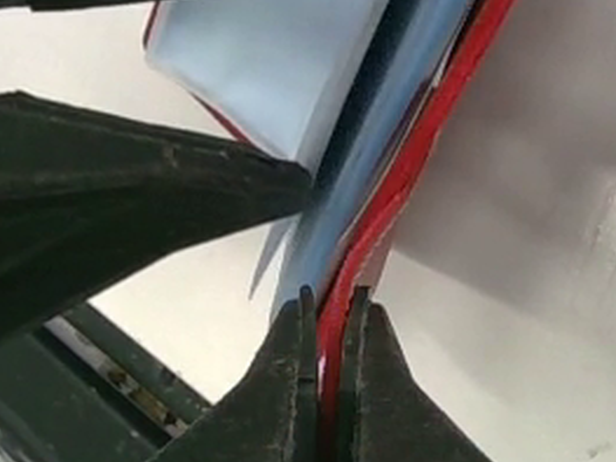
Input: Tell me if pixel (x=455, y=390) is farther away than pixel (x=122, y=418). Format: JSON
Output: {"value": false}
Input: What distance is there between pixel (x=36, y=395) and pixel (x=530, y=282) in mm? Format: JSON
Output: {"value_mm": 236}
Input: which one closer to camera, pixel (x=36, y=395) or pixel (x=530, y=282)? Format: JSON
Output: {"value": "pixel (x=530, y=282)"}
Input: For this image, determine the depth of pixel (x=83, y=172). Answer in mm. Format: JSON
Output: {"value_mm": 140}
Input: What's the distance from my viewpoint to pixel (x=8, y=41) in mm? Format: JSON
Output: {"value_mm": 340}
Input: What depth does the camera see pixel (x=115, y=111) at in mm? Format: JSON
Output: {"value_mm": 307}
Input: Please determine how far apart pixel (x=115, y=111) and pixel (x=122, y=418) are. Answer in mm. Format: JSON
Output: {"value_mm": 114}
